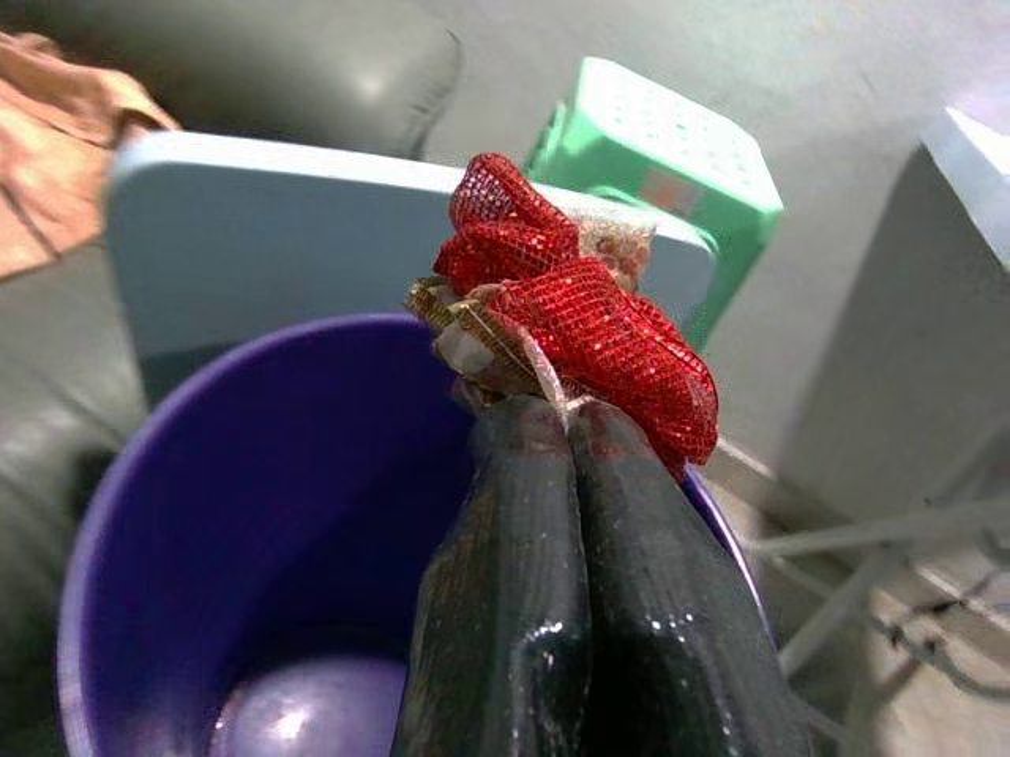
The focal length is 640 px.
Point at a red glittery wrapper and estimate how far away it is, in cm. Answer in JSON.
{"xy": [608, 343], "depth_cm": 10.5}
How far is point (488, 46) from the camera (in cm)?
96.6
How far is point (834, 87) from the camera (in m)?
0.860
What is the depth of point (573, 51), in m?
0.933
